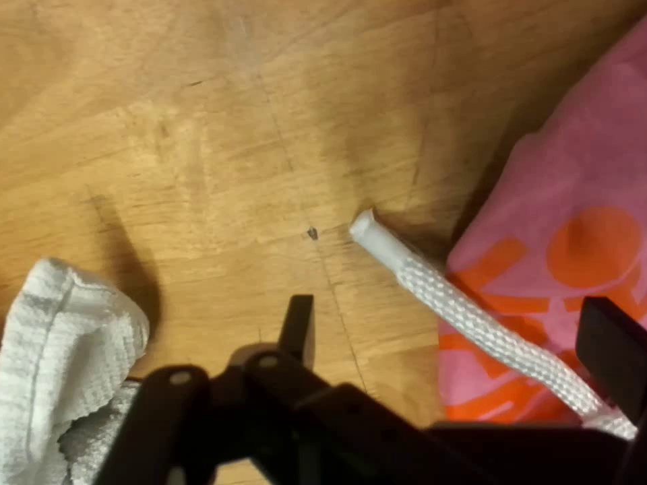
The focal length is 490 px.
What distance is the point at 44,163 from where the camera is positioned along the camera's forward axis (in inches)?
9.40

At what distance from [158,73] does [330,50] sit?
0.074m

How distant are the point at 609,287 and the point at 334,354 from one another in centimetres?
13.8

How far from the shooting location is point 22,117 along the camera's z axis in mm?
231

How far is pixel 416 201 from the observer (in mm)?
226

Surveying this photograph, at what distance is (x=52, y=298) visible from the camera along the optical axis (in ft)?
0.702

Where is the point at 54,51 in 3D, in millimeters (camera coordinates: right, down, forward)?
(-113, -81, 217)

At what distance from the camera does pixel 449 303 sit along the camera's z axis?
0.701ft

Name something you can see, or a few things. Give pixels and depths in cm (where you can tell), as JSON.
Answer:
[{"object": "crumpled grey-white cloth", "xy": [44, 377], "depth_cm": 20.7}, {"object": "white rope", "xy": [495, 337]}]

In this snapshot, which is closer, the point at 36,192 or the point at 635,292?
the point at 635,292

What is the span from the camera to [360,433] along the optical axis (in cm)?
8.5

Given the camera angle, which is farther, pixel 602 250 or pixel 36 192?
pixel 36 192

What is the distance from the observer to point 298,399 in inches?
3.93

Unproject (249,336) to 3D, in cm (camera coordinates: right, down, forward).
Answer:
(-3.9, 5.0, 26.7)

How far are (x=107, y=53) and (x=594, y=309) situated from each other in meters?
0.211

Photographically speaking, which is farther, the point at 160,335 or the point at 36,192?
the point at 160,335

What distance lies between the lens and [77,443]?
0.860 ft

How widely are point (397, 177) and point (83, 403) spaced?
18.2 centimetres
